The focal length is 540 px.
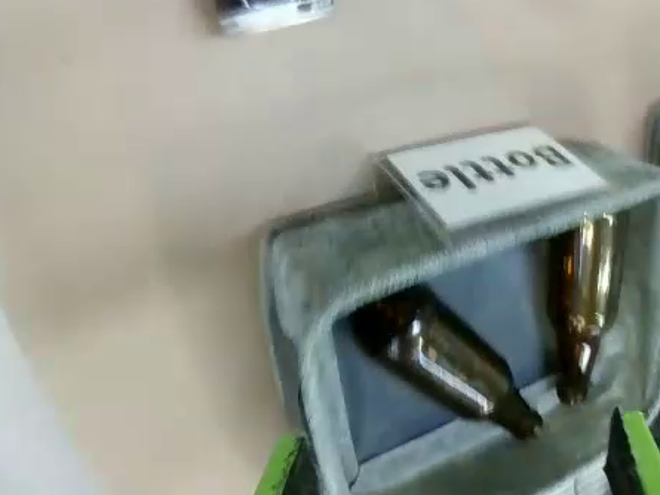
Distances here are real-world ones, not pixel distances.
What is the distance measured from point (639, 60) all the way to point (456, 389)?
11.57 inches

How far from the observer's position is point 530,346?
0.40 meters

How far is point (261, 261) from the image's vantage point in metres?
0.30

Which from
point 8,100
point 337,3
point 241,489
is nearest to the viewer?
point 8,100

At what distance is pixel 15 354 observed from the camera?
285 millimetres

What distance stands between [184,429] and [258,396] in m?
0.05

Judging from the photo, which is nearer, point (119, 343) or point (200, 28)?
point (200, 28)

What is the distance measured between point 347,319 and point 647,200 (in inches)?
9.10

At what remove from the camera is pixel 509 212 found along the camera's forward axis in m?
0.26

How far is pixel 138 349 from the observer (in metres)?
0.29

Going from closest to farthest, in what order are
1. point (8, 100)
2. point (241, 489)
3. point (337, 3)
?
point (8, 100) → point (337, 3) → point (241, 489)

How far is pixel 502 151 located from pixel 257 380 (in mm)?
206

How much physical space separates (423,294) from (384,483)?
0.544ft

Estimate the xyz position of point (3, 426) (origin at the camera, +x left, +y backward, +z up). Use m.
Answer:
(0.220, -0.299, -0.113)

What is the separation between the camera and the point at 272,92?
27.7 centimetres

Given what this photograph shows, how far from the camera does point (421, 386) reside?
0.33 m

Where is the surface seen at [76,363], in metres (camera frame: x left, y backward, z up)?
(0.146, -0.281, -0.064)

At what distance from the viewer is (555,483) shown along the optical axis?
13.90 inches

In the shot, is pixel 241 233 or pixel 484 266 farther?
pixel 484 266

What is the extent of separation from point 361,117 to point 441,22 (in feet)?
0.25

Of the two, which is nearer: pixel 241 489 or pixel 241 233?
pixel 241 233

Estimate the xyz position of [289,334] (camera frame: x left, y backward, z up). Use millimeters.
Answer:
(20, -265, -43)

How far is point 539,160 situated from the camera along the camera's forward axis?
30.1 cm
